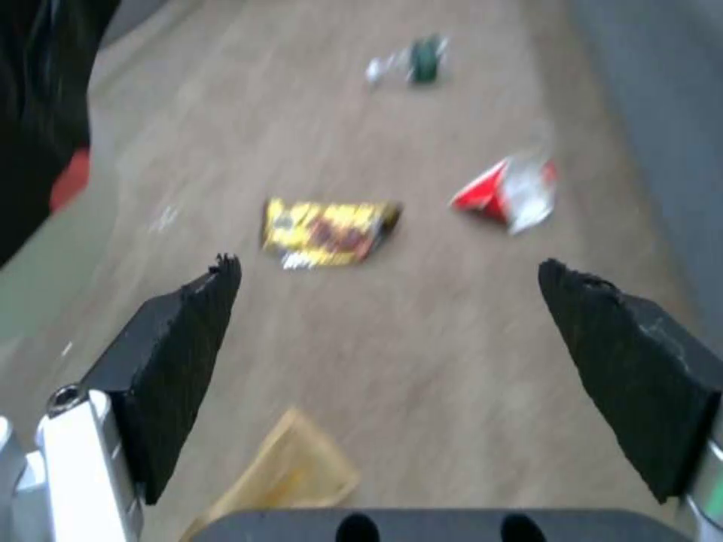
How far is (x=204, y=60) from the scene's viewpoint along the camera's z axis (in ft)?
2.924

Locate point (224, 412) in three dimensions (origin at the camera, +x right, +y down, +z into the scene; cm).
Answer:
(-15.2, 11.3, 39.6)

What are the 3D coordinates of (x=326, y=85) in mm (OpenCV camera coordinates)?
(-82, -308, 799)

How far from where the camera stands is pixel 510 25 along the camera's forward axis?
0.950 metres

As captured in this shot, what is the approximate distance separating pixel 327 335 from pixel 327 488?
0.515 ft

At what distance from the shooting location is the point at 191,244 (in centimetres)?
54.1

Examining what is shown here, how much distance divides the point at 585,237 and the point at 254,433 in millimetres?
480

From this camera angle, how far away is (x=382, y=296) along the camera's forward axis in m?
0.474

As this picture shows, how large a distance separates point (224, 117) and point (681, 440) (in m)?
0.790

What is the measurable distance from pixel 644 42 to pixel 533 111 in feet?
0.584

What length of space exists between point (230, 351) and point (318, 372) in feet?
0.358

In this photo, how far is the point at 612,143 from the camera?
644 millimetres

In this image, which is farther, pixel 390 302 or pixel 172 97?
pixel 172 97

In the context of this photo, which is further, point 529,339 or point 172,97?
point 172,97

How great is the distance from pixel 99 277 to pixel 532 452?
57.2 cm

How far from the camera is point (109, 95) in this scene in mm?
807

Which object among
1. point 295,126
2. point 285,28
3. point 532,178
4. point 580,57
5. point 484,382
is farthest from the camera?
point 285,28

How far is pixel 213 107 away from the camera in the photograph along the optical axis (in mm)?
764

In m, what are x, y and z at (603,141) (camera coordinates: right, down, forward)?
(0.426, -0.177, 0.651)

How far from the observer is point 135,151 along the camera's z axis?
681 mm

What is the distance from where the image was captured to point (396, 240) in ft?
1.740

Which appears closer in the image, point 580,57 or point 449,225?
point 449,225

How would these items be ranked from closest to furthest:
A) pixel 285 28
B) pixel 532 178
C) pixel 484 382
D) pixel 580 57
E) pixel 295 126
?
pixel 484 382
pixel 532 178
pixel 295 126
pixel 580 57
pixel 285 28
